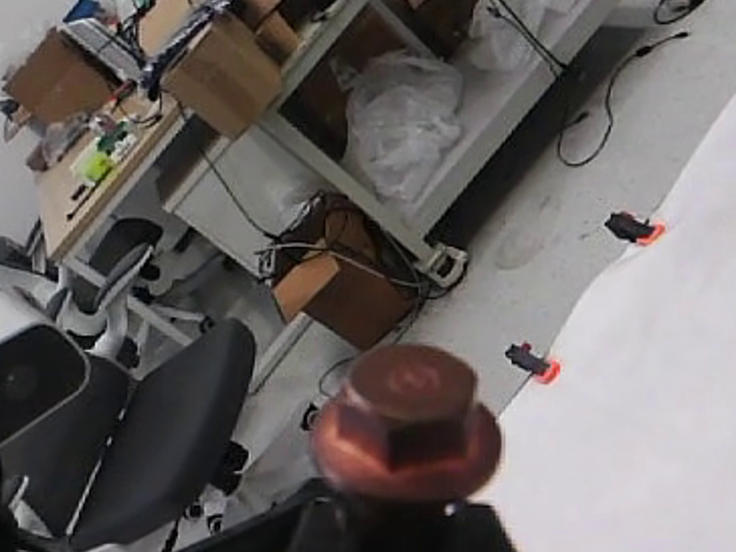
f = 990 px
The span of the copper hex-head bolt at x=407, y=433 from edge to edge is 0.7 in.
